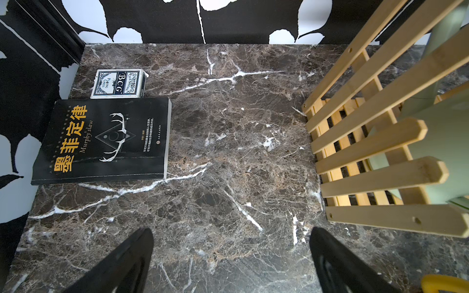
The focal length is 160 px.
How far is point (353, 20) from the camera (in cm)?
37.8
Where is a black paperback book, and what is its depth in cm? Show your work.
Location: (106, 141)
Opposite edges: (42, 142), (168, 139)
Size in pixels = √((168 - 42)² + (142 - 139)²) = 126 px
Actual size ≈ 21.4 cm
Depth = focal length · actual size / size in pixels = 160 · 21.4 / 126 = 27.2 cm
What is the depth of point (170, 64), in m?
0.371
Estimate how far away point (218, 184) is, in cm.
28.6
